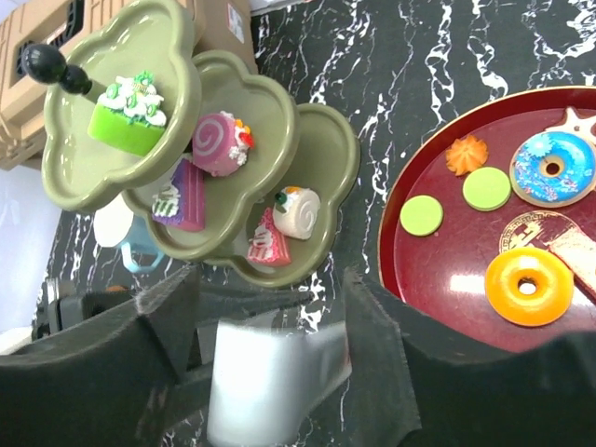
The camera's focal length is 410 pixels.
Does the tray at (433, 265) fall outside a 70 cm radius around the gripper's fingertips?
no

Which side of the blue donut are the gripper jaws on in the image, right or left?
left

Measured from the tray at (433, 265), is the blue donut up or down in the camera frame?
up

Moving 10 cm along the pointing direction, do the gripper's fingertips undershoot the blue donut?
yes

